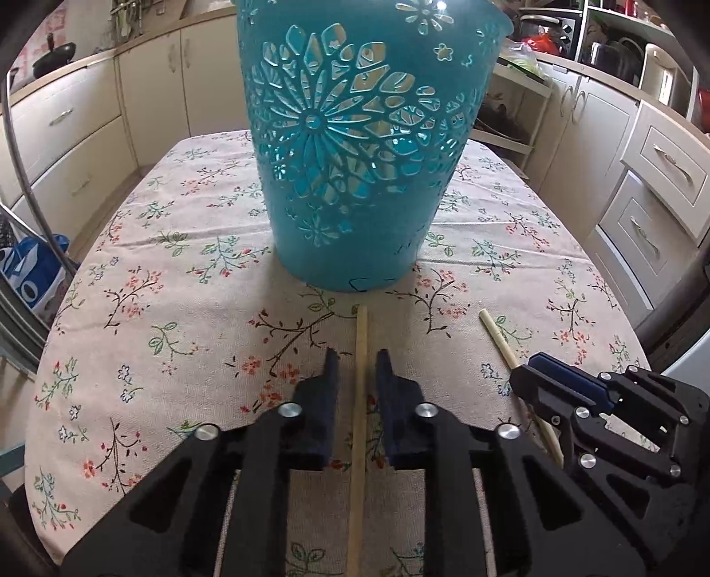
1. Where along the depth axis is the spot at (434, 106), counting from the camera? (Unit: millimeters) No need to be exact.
76
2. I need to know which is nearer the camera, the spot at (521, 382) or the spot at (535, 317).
spot at (521, 382)
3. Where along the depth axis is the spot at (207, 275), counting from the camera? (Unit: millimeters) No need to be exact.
159
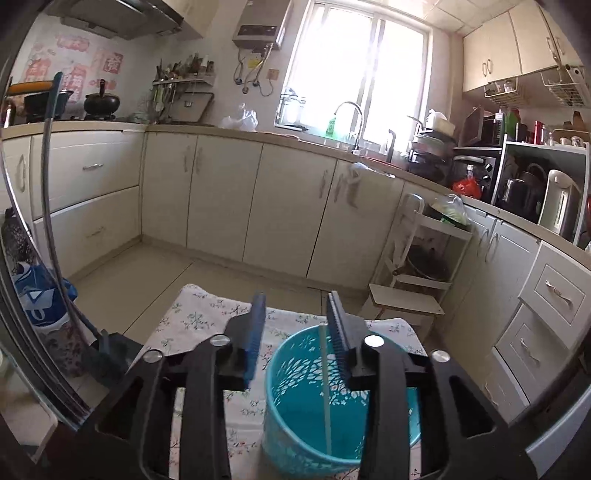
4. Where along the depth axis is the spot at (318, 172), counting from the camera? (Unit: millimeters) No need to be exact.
1077
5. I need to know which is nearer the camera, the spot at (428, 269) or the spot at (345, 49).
spot at (428, 269)
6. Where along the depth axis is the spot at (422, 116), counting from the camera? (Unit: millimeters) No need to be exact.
1391
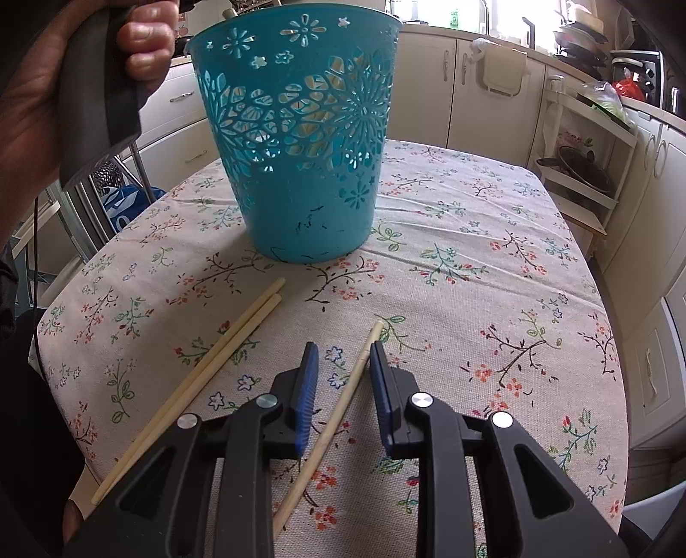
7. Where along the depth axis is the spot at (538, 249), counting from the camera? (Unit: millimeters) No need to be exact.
187
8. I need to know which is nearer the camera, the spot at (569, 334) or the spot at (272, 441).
spot at (272, 441)
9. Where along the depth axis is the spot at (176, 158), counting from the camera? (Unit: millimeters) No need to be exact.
952
